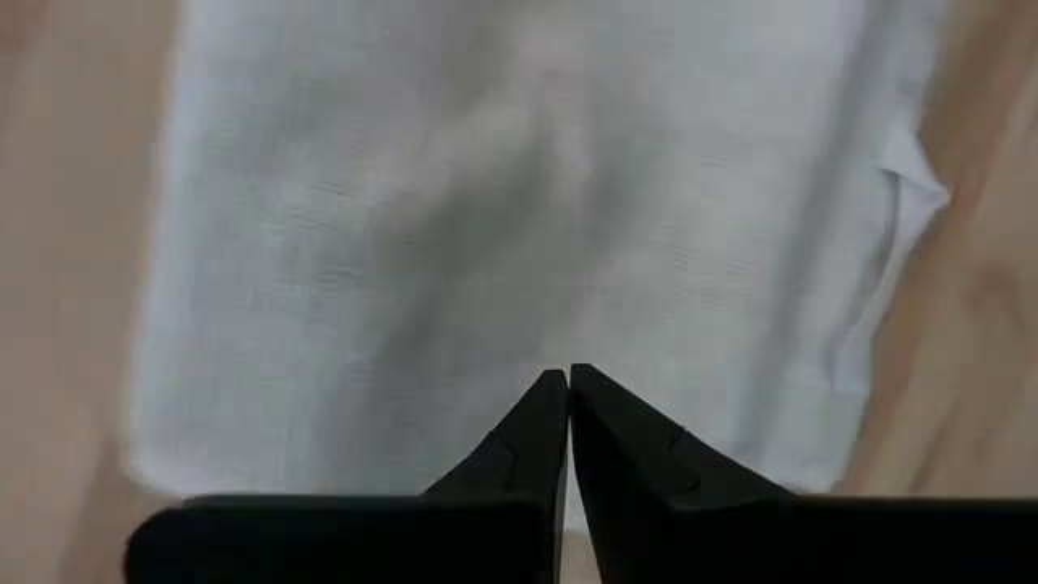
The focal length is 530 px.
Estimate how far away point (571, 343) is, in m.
0.14
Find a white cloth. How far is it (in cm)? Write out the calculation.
Location: (498, 188)
Endpoints: (154, 247), (910, 247)
Size in the image = 910 - 154 = 756 px
Actual size: about 21.1 cm
Distance = focal length * actual size / size in the image = 530 * 21.1 / 756 = 14.8 cm
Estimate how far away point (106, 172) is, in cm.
11.8
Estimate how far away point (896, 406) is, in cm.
16.9
